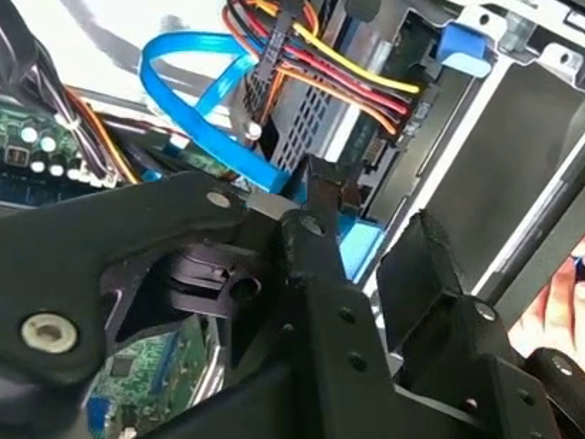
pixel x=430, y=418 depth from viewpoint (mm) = 84
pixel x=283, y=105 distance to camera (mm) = 254
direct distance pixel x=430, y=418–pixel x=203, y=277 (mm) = 48
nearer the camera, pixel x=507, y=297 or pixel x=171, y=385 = pixel x=507, y=297
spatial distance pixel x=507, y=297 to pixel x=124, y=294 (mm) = 179
